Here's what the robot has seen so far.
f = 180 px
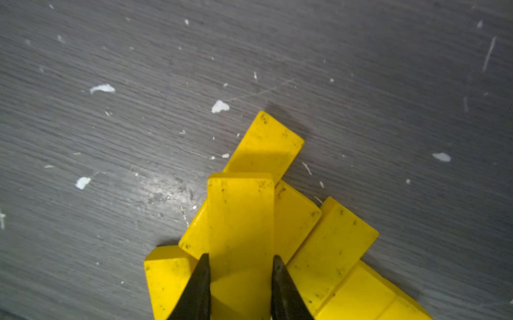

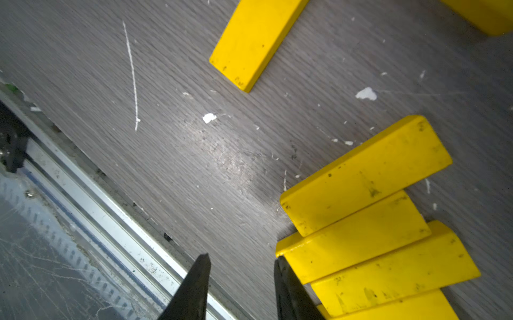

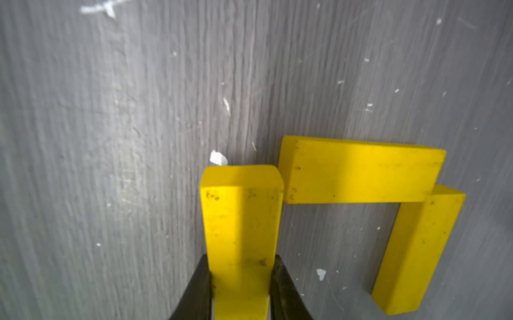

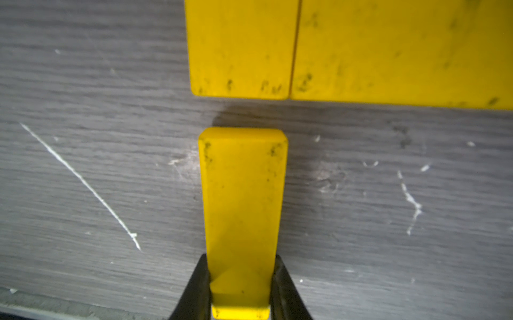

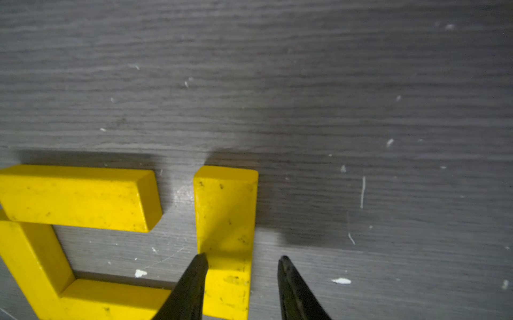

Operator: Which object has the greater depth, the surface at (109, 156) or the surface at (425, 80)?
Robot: the surface at (109, 156)
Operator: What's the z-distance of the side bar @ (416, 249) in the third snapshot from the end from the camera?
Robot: 113 mm
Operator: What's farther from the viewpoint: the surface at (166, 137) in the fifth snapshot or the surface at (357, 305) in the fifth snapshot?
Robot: the surface at (357, 305) in the fifth snapshot
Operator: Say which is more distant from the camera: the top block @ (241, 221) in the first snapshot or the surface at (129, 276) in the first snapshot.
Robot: the surface at (129, 276) in the first snapshot
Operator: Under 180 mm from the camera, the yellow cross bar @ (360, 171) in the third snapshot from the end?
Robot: yep
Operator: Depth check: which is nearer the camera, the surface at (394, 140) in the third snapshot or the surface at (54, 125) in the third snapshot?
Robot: the surface at (54, 125) in the third snapshot
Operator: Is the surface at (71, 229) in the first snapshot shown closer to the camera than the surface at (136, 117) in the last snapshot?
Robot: nope
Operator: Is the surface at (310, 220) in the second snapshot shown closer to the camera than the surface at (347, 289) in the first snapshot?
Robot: nope
